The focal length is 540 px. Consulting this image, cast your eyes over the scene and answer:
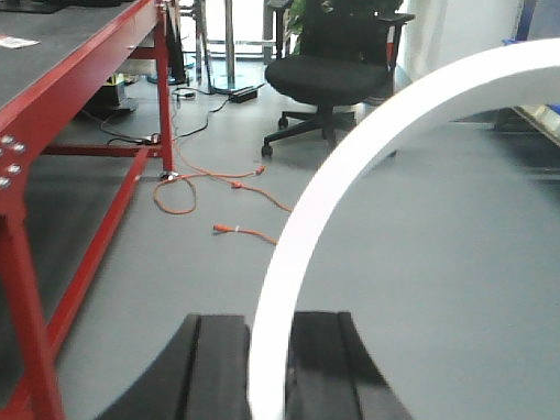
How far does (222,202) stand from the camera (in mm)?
2231

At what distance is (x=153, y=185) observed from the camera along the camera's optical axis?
233.6 centimetres

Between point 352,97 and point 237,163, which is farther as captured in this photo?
point 237,163

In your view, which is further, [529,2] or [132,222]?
[529,2]

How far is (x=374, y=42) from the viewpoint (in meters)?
2.656

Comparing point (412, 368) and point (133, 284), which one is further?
point (133, 284)

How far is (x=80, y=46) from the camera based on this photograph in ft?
4.008

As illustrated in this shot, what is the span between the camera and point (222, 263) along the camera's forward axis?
1875mm

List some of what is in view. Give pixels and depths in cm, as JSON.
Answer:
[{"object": "white curved PVC pipe", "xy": [293, 230], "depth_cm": 10.4}, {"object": "small red-and-white card", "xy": [9, 41], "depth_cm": 125.5}]

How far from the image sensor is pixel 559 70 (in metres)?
0.102

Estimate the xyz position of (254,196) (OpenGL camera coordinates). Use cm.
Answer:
(-10.8, 5.9, -228.6)

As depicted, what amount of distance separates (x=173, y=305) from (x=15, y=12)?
3.226 ft

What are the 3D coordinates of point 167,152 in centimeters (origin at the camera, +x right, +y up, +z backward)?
(-48.7, 25.1, -233.9)

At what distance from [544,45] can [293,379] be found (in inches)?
3.07

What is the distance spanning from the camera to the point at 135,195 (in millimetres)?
2263

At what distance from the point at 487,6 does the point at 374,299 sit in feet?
5.941

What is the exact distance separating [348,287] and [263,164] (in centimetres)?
92.3

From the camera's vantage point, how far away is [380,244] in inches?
79.30
